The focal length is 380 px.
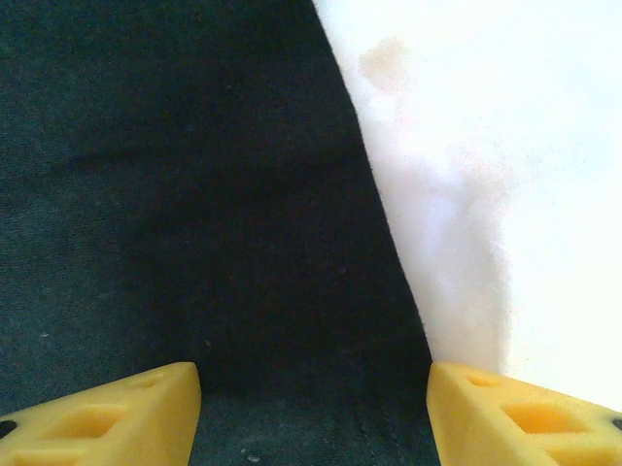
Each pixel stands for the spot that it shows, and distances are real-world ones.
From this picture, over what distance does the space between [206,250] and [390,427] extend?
0.063m

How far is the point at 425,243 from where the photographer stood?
8.8 centimetres

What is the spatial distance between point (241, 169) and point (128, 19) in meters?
0.040

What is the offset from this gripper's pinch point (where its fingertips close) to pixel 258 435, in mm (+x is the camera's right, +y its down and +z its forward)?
(-14, 15, 4)

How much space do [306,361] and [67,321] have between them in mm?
59

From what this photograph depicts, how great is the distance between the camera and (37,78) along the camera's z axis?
8.4cm

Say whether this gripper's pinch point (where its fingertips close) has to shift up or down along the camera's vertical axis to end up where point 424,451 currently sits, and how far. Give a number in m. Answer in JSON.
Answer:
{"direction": "down", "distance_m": 0.019}

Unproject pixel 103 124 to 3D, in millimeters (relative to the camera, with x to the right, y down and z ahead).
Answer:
(-47, -26, 86)

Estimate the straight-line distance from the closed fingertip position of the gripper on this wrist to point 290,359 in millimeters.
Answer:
8

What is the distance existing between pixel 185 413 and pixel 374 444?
0.047m

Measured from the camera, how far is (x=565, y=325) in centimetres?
9.1

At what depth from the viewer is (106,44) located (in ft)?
0.274

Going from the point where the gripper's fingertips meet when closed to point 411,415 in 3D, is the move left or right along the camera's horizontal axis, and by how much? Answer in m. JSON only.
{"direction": "right", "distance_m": 0.024}

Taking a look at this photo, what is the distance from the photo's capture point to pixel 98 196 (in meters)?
0.089

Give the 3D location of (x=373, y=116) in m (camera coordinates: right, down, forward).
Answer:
(0.014, -0.026, 0.083)

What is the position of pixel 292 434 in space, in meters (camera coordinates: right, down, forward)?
(-0.005, 0.050, 0.097)

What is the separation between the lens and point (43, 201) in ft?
0.289

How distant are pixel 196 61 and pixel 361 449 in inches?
3.95

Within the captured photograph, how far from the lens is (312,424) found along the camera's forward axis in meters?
0.096

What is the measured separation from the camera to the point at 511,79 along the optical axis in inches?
3.17

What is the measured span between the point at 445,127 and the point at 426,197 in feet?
0.051

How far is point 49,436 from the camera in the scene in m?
0.061
